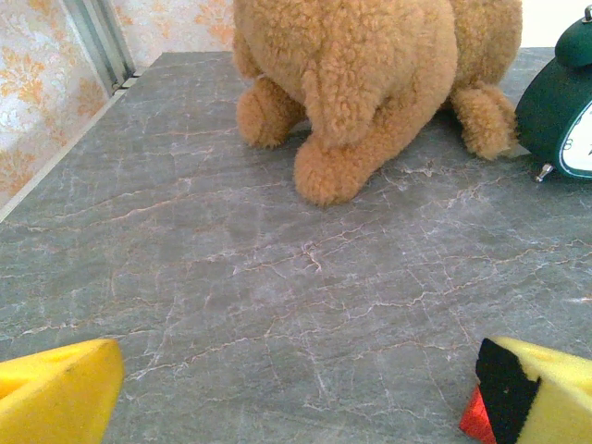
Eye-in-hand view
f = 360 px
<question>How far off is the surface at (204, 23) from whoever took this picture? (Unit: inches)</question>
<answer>17</answer>
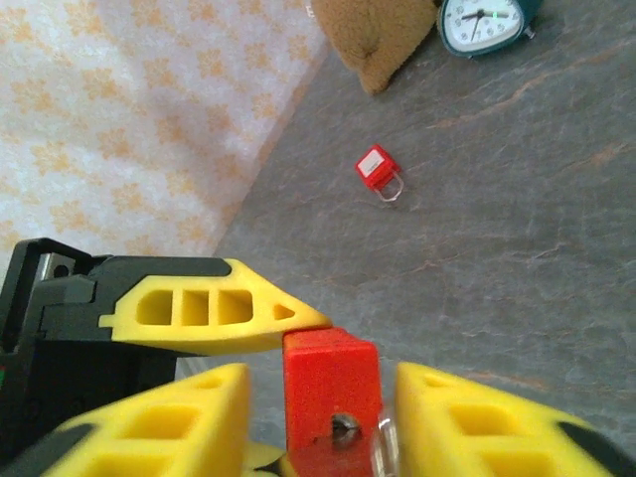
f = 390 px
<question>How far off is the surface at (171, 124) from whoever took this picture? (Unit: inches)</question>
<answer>27</answer>
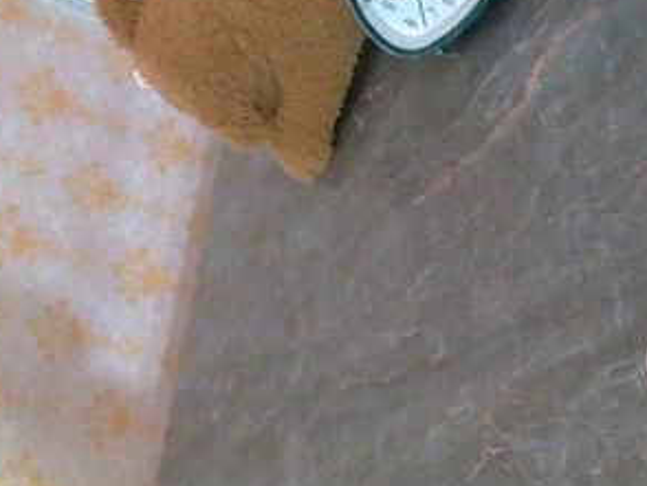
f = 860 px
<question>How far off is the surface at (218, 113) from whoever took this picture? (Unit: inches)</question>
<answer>22</answer>
